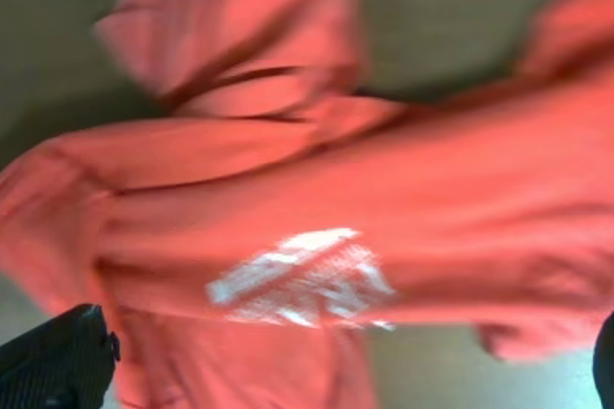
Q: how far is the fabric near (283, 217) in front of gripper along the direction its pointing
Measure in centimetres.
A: 20.7 cm
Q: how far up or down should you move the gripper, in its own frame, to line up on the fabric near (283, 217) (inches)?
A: down: 4.2 in
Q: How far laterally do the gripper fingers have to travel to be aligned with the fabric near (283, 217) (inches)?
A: left: 1.7 in
